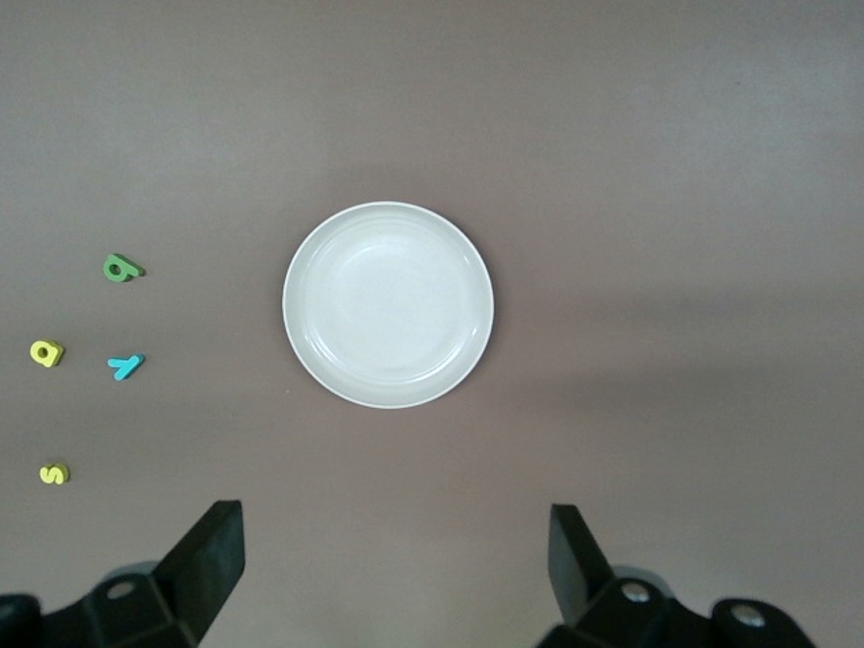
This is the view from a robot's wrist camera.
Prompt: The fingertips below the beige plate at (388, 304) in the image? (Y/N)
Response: Y

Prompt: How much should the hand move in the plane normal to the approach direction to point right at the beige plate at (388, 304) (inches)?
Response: 1.3 left and 1.6 up

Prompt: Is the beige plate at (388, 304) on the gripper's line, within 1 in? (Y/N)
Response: N

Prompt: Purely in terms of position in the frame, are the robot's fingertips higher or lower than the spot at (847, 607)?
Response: higher

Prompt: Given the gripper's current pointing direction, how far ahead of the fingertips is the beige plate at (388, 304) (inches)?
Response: 14.0

